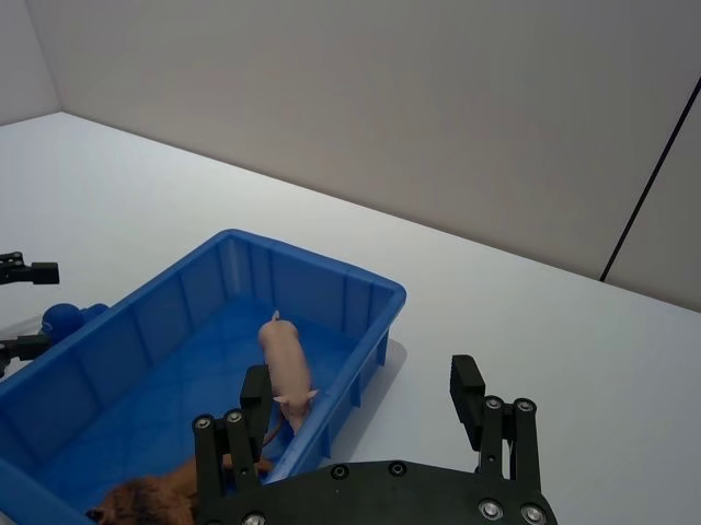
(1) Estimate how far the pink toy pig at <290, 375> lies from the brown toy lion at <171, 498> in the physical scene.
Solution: 3.8in
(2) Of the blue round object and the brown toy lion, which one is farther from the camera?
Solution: the blue round object
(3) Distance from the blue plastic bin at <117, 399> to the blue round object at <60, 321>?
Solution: 3.1in
